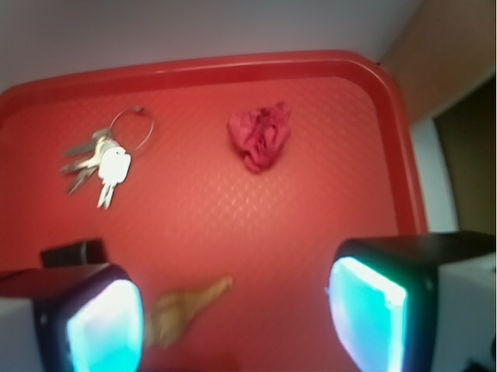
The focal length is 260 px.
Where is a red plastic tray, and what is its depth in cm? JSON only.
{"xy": [391, 115], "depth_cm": 21.2}
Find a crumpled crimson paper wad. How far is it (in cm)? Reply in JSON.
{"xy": [261, 136], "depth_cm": 19.1}
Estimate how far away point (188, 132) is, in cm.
22.8
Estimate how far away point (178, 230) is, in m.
0.212
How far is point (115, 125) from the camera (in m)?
0.230
